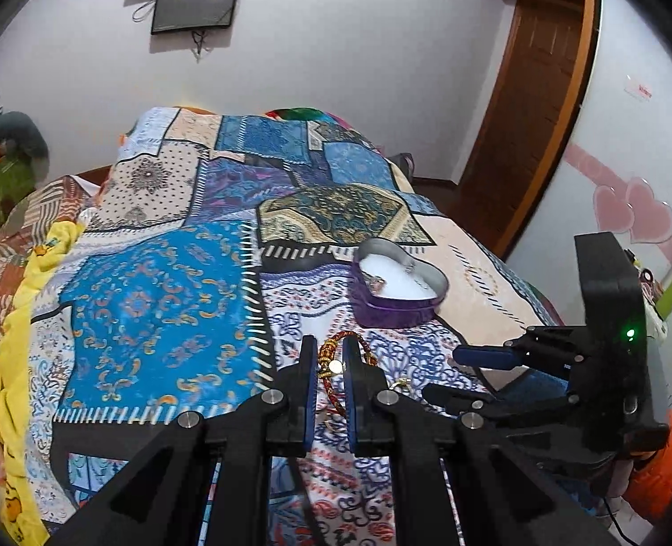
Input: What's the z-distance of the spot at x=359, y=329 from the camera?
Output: about 237 millimetres
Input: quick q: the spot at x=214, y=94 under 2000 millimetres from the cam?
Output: yes
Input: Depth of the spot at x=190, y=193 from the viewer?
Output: about 477 millimetres
